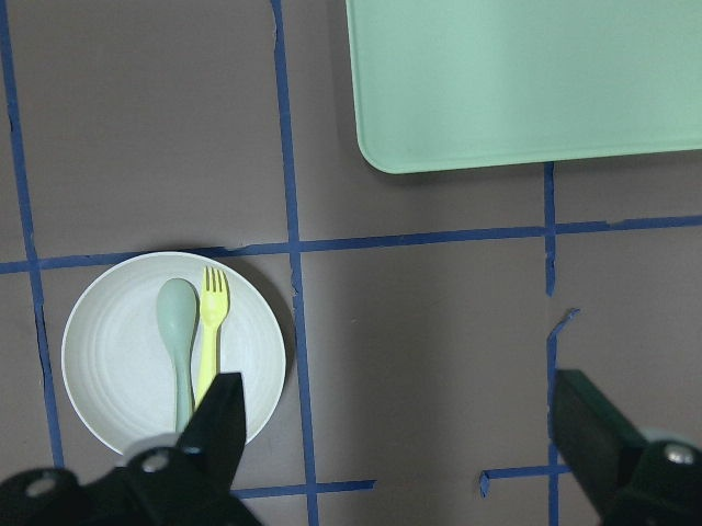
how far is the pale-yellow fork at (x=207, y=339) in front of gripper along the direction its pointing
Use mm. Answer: About 302 mm.
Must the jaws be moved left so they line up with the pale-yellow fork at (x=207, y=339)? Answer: Yes
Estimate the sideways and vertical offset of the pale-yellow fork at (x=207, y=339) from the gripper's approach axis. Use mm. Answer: Left: 160 mm, down: 99 mm.
